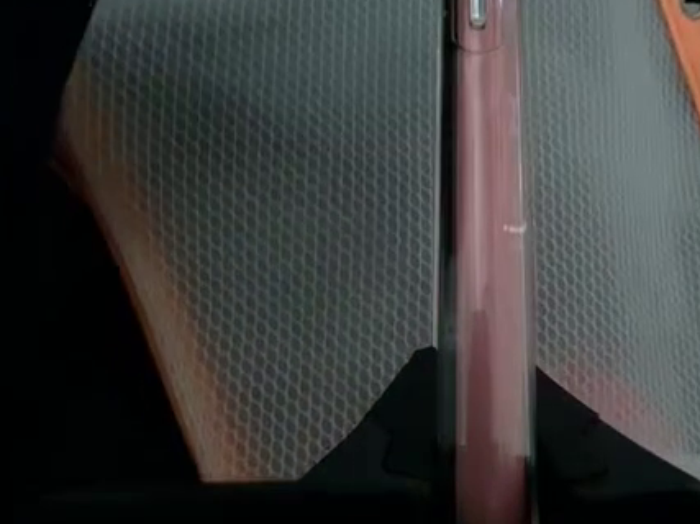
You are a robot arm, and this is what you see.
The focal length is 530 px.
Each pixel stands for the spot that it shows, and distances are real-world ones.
The distance from pixel (x=630, y=449) to pixel (x=338, y=460) is 3.5 cm.
The picture puts pixel (x=543, y=433) at a depth of 6.6 cm.
Pixel (x=528, y=449) lies at roughly 6.4 cm from the camera.
From the look of it, pixel (x=694, y=492) is 3.2 cm from the camera.
From the lens, pixel (x=338, y=460) is about 6.1 cm away.
From the viewpoint of this photo, pixel (x=630, y=449) is 6.0 cm away.
The distance from the camera to pixel (x=354, y=462) comes out to 6.0 cm.
Measured from the camera, pixel (x=422, y=441) is 6.5 cm away.
